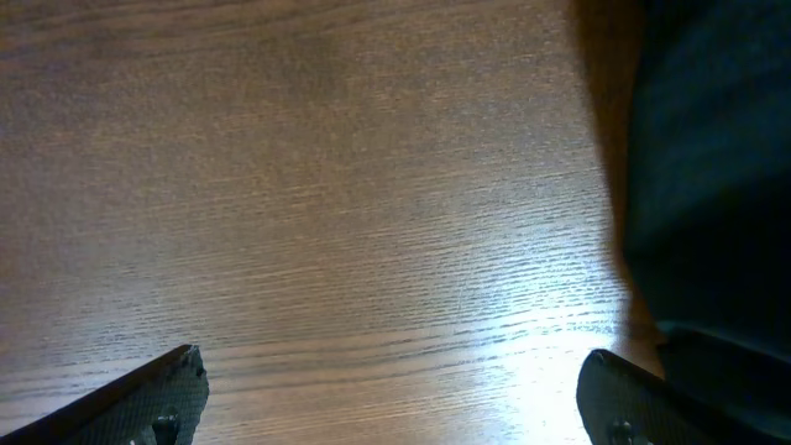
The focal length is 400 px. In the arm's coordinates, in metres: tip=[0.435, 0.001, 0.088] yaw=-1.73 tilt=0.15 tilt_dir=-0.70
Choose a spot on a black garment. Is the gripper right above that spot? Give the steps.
Black garment: at (707, 242)
Going straight down, the gripper lands at: (377, 232)
Error right in the image ≈ 0.134 m
Error up in the image ≈ 0.005 m (measured parallel to the ground, though from here the point appears below the landing spot)
Image right, in the arm's axes = (cos(yaw), sin(yaw)) = (cos(-1.73), sin(-1.73)) = (-0.159, -0.987)
Image up, in the arm's axes = (-sin(yaw), cos(yaw)) = (0.987, -0.159)
Move = error right × image right + error up × image up = 0.134 × (-0.159, -0.987) + 0.005 × (0.987, -0.159) = (-0.016, -0.133) m
New position = tip + move = (0.435, 0.001) + (-0.016, -0.133) = (0.419, -0.132) m
Distance to move = √((-0.016)² + (-0.133)²) = 0.134 m
Lined up (within 0.02 m)? 0.134 ≥ 0.02, so no
